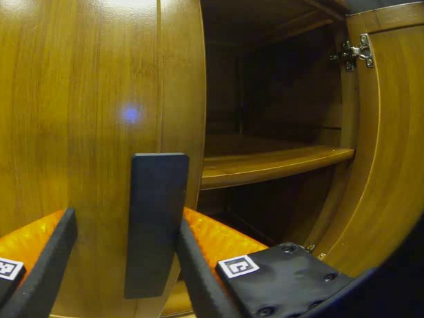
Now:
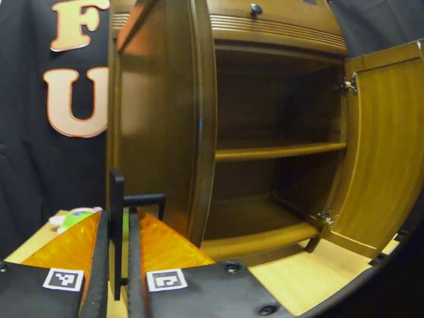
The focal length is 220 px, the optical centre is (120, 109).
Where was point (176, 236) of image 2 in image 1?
on the gripper
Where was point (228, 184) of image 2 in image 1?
hidden
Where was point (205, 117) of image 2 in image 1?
moved
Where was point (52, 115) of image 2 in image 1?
out of view
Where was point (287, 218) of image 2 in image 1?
hidden
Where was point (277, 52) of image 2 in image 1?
out of view
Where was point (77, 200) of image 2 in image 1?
out of view
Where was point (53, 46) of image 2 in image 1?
out of view
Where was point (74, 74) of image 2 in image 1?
out of view
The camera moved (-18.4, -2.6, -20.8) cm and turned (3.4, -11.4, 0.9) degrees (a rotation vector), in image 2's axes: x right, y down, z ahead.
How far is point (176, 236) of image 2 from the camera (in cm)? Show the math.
Same point in image 1: it moves with the camera, so can't triangulate
Depth by eye ≈ 9.2 cm
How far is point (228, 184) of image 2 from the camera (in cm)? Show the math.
Same point in image 1: hidden, so can't triangulate
Depth by eye ≈ 66.8 cm
